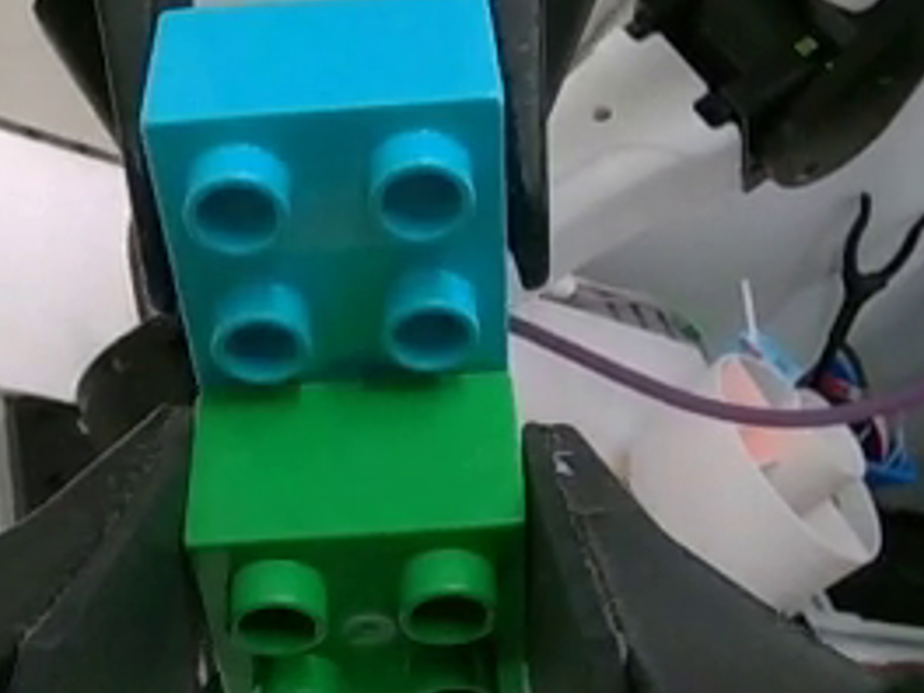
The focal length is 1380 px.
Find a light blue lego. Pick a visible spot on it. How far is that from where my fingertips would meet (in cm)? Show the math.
Where the fingertips would meet: pixel (365, 448), depth ~ 14.9 cm
Light blue lego: pixel (320, 131), depth ~ 11.9 cm
Ahead = object depth - fingertip depth = 11.9 - 14.9 = -3.0 cm
Right of the fingertips ~ -0.3 cm
Down from the fingertips ~ -3.1 cm
Straight-line distance = sqrt(ahead**2 + right**2 + down**2) = sqrt((-3.0)**2 + (-0.3)**2 + (-3.1)**2) = 4.3 cm
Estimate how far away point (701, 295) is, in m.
1.117
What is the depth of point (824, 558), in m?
0.784
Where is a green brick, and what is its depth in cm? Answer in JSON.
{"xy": [351, 516], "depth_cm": 12.6}
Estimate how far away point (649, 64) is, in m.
0.496
